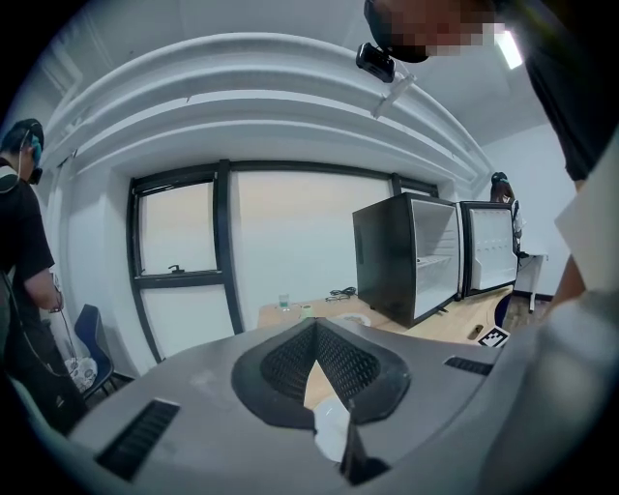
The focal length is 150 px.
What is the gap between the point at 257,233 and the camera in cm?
106.9

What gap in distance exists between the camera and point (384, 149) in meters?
1.061

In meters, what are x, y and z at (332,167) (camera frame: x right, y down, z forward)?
(0.180, -0.715, 1.211)

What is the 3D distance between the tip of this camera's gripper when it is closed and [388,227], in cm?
49.5

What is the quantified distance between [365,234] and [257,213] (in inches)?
31.98

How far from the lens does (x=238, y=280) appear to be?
1028 millimetres

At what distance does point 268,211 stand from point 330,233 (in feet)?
1.751

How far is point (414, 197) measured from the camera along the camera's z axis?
0.420 m

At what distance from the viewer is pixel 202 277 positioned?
2.993 ft

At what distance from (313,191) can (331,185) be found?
7.19 inches

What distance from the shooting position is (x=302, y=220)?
1157 millimetres

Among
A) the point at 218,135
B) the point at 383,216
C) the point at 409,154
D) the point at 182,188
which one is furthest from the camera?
the point at 409,154

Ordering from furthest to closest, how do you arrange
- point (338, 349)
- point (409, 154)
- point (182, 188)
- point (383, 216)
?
point (409, 154) > point (182, 188) > point (383, 216) > point (338, 349)

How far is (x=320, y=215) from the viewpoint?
1.199m

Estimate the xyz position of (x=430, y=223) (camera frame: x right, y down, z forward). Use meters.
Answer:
(0.637, -0.126, 0.654)

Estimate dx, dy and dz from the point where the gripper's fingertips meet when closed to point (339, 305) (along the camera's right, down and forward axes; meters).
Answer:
(0.137, 0.254, 0.616)

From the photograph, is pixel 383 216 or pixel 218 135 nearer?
pixel 383 216

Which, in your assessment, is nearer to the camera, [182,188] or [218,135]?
[218,135]

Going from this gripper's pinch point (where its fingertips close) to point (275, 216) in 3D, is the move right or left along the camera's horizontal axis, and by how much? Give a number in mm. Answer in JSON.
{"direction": "left", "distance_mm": 295}

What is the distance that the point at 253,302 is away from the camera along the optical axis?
1.052 m

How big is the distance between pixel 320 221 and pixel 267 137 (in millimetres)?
737

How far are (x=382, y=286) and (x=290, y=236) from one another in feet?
2.535

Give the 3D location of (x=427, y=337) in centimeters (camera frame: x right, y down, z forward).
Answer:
(38.3, 30.4, 36.6)

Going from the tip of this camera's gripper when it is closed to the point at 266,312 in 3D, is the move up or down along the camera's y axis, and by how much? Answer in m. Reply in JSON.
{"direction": "down", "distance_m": 0.285}

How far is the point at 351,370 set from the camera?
0.225ft

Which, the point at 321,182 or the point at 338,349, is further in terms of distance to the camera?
the point at 321,182

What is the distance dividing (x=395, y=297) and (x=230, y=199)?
120.6cm
